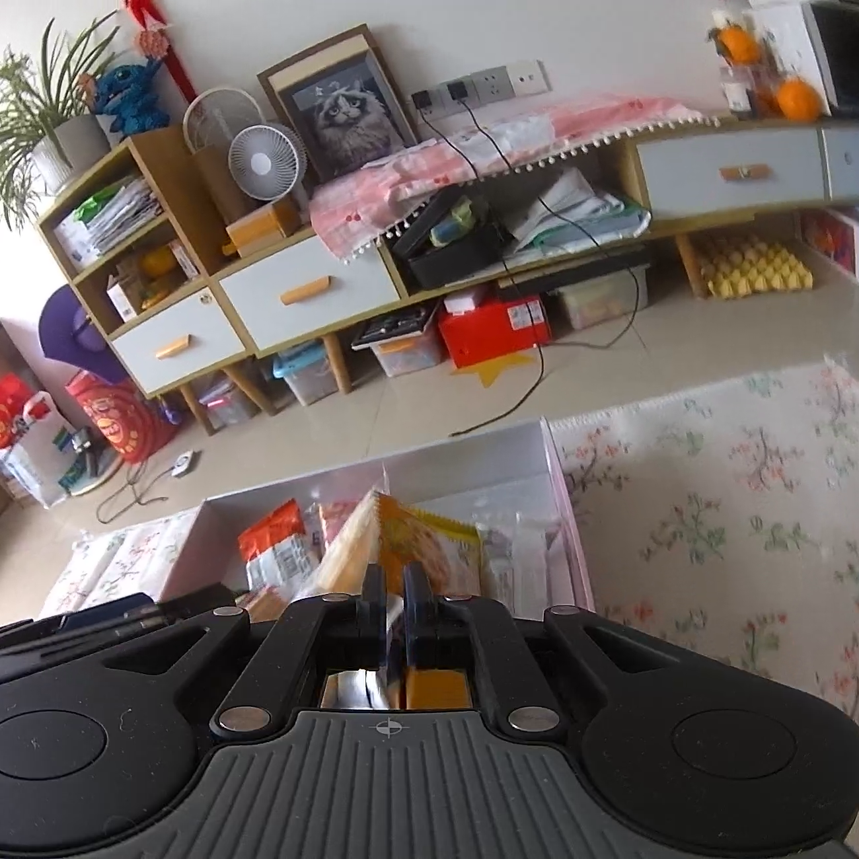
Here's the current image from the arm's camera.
**If the floral cloth at (x=747, y=517) were pushed directly toward the centre of the photo, which way would it move in the image, left or right?**
left

**If someone looks at a mirrored copy of this photo, which side, right or left, should they search for the floral cloth at (x=747, y=517)?**
left

